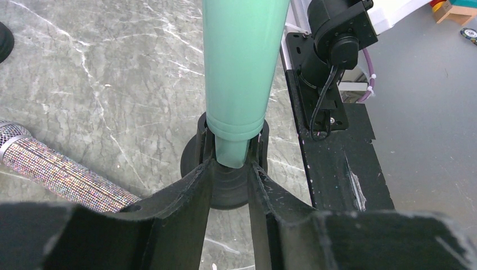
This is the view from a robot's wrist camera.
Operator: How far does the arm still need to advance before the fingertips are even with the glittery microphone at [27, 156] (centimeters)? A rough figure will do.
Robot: The glittery microphone at [27, 156] is 6 centimeters ahead.
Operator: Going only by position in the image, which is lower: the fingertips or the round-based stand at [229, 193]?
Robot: In the image, the round-based stand at [229, 193] appears lower than the fingertips.
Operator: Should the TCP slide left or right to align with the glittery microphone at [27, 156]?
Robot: Easy: left.
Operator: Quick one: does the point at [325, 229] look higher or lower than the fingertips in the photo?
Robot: In the photo, the point at [325, 229] appears lower than the fingertips.
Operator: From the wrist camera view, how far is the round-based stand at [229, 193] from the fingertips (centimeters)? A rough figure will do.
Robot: That's about 16 centimeters.
